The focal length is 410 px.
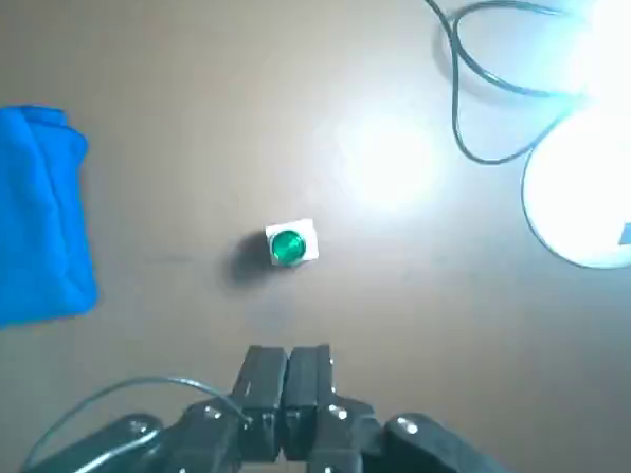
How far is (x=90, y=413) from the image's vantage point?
1.229 ft

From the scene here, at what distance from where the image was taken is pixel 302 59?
1.135ft

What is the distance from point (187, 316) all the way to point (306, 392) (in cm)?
27.9

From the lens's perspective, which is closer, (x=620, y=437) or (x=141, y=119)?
(x=141, y=119)

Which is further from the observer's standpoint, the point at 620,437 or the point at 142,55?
the point at 620,437

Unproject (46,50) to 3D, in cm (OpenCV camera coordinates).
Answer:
(-22.9, -15.8, 34.6)

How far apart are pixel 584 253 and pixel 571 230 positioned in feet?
0.08

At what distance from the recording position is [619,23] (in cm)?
34.3

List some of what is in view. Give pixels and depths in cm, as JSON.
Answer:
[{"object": "blue cloth", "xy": [20, 214], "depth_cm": 32.9}, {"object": "green button", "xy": [288, 247], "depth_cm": 28.1}]

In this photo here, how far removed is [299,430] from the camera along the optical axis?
0.356 feet

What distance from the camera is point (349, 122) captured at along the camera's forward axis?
35.1cm

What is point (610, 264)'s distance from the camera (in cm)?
35.3

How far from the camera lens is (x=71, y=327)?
36.8 cm

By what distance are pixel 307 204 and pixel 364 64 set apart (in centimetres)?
12.8

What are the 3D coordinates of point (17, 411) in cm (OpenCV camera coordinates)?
(-27.6, 16.2, 37.5)

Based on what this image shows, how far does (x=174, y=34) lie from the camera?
34.4 centimetres

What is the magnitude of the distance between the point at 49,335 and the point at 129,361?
7.6 centimetres
